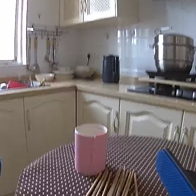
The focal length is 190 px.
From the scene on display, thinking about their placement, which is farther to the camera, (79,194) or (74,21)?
(74,21)

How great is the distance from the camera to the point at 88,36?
208.3 centimetres

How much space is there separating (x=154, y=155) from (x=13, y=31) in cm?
171.5

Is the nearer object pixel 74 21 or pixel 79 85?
pixel 79 85

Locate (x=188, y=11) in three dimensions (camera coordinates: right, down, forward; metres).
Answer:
(0.746, -0.681, 1.286)

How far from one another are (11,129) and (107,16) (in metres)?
1.136

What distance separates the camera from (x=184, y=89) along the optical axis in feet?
3.473

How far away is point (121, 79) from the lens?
1.758 meters

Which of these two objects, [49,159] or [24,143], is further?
[24,143]

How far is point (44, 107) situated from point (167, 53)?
0.887 metres

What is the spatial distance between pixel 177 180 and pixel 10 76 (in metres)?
1.732

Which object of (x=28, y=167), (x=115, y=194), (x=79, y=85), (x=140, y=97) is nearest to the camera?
(x=115, y=194)

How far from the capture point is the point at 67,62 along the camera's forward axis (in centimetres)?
205.8

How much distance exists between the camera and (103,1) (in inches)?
57.56

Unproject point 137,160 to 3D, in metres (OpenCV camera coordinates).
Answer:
(0.119, 0.183, 0.533)

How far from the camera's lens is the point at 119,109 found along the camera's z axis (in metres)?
1.189

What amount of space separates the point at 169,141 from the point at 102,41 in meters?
1.531

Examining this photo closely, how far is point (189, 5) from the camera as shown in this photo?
4.150ft

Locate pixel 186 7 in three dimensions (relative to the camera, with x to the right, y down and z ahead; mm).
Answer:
(734, -722, 1286)

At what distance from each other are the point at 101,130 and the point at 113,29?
157.6cm

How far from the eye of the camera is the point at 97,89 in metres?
1.299

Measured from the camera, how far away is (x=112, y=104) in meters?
1.221

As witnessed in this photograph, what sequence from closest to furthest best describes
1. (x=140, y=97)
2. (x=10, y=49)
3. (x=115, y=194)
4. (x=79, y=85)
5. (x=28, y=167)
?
(x=115, y=194) < (x=28, y=167) < (x=140, y=97) < (x=79, y=85) < (x=10, y=49)
